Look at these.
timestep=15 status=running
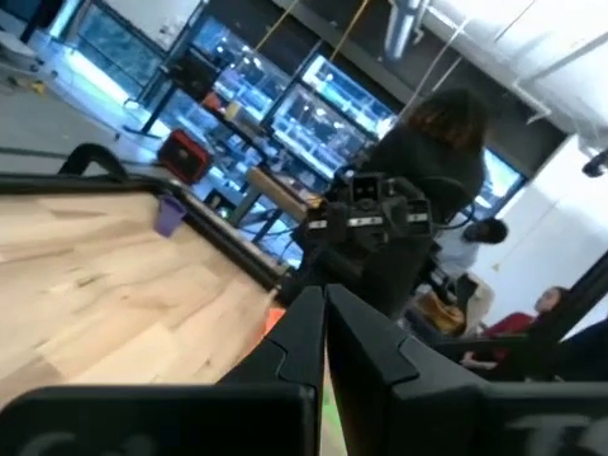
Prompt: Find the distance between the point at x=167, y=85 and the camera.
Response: 3.78 metres

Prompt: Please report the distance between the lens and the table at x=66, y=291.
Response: 0.39 metres

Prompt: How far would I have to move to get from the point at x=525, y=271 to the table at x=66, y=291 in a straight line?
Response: 3.79 metres

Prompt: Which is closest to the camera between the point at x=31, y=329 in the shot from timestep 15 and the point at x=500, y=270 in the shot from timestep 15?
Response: The point at x=31, y=329 in the shot from timestep 15

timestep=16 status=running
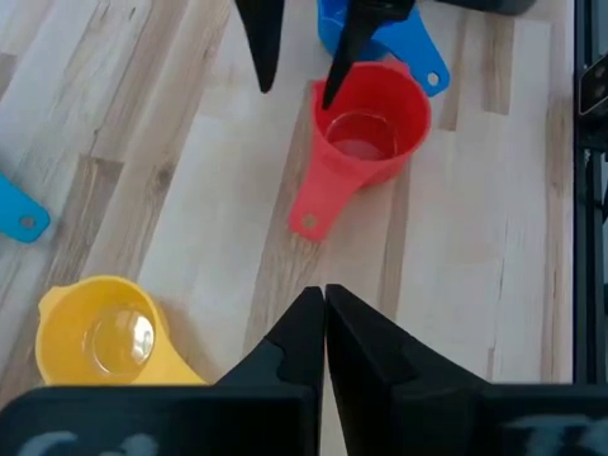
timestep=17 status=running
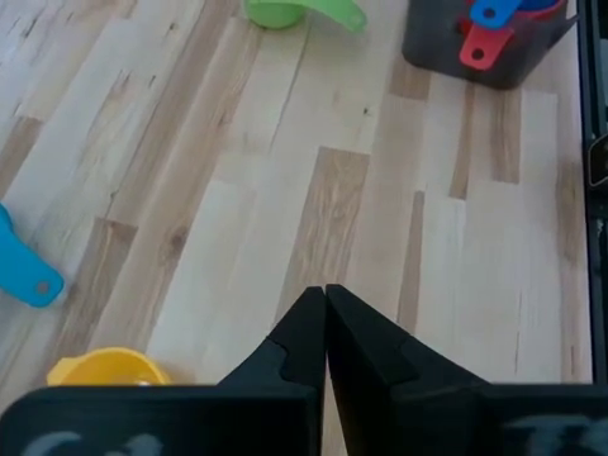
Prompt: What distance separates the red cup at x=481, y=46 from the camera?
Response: 0.37 metres

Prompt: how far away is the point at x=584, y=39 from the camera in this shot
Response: 0.44 metres

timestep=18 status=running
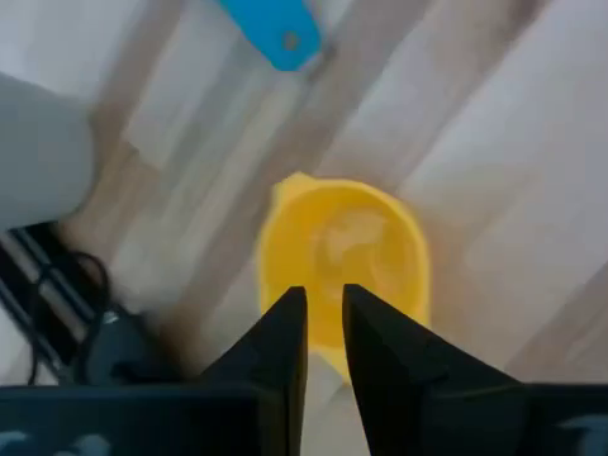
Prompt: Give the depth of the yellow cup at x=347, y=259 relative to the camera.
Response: 0.22 metres

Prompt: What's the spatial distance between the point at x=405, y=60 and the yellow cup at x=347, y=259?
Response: 0.10 metres

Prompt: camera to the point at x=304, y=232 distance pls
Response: 0.21 metres

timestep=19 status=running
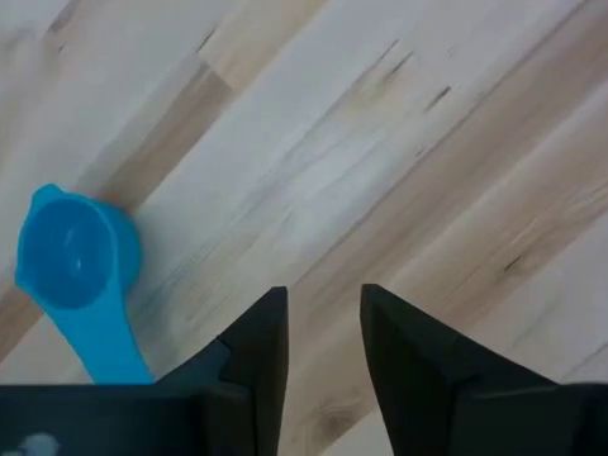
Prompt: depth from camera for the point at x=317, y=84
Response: 0.23 metres

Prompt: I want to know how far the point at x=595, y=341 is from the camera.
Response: 0.20 metres

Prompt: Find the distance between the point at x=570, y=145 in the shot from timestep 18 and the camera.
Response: 0.18 metres

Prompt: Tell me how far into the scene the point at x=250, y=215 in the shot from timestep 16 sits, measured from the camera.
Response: 0.32 metres

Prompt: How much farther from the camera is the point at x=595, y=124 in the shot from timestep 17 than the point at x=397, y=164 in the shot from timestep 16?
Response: 0.10 metres

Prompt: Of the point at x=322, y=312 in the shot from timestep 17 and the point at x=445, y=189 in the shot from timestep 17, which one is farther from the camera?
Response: The point at x=445, y=189 in the shot from timestep 17

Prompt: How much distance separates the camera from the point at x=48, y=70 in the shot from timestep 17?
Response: 0.41 metres

